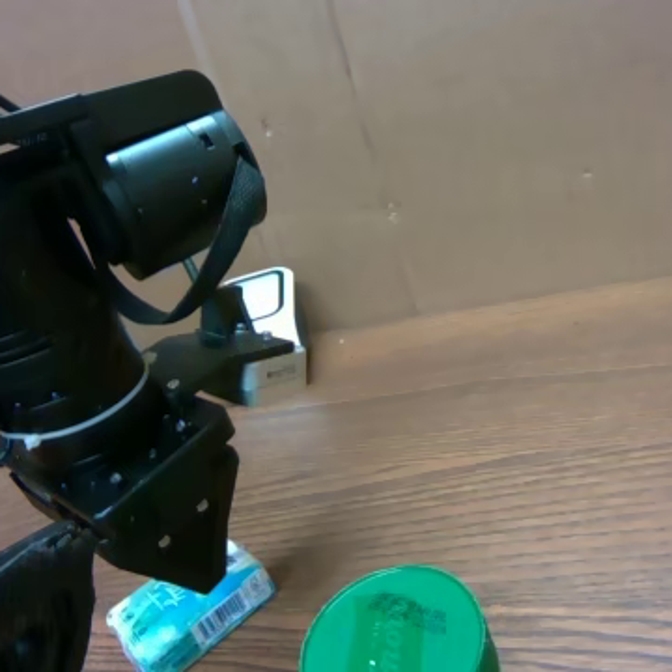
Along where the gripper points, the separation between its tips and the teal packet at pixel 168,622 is 14.9 centimeters.
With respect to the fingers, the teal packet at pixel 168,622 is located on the left.
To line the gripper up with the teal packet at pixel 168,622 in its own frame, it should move 12.7 centimeters left and 19.5 centimeters down.
